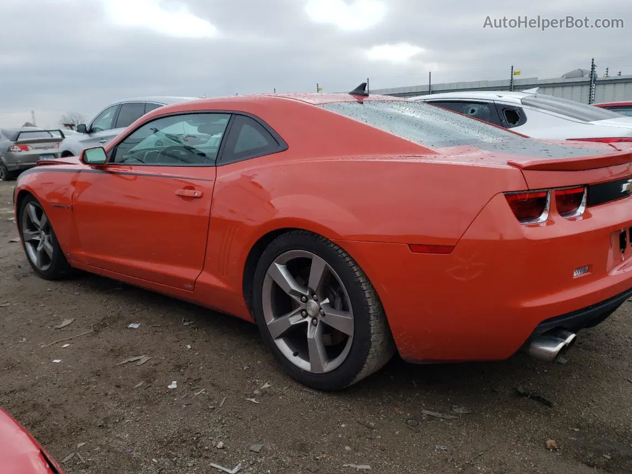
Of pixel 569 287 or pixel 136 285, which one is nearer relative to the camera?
pixel 569 287

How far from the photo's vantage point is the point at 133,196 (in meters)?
3.59

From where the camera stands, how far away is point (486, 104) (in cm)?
611

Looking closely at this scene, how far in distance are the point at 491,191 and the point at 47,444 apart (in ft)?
6.95

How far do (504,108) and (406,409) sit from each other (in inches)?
168

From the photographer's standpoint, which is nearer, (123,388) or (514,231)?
(514,231)

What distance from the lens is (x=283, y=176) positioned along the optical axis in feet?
9.15

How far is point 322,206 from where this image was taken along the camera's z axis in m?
2.56

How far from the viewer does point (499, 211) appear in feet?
7.08

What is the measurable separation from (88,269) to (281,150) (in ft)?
7.01

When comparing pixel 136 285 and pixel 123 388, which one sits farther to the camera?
pixel 136 285

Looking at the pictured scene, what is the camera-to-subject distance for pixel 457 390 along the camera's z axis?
2820 millimetres

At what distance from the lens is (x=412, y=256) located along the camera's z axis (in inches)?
90.6

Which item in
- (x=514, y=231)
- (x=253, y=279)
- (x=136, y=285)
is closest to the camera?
(x=514, y=231)

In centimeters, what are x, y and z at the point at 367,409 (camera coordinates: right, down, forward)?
(24, 81, 265)

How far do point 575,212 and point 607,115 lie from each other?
14.0 ft

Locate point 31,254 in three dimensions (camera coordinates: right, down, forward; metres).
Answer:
(-2.48, 0.15, 4.88)

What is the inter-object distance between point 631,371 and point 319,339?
1.68 metres

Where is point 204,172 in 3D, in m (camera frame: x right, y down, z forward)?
(-0.64, -0.37, 3.21)

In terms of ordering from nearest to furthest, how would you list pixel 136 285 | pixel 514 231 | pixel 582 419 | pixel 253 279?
1. pixel 514 231
2. pixel 582 419
3. pixel 253 279
4. pixel 136 285

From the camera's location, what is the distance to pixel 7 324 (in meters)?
3.80

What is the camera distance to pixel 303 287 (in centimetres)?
277

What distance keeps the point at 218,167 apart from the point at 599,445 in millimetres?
2272
